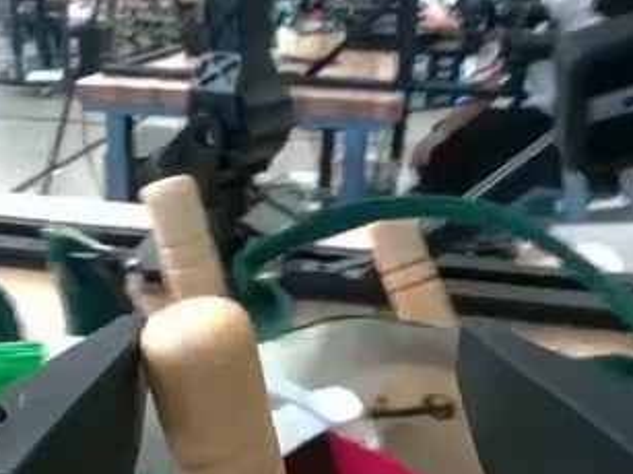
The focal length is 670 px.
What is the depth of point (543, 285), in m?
0.566
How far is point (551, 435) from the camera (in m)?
0.084
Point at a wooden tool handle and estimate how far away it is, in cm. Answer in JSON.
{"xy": [405, 266], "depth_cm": 25.4}
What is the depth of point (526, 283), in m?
0.569
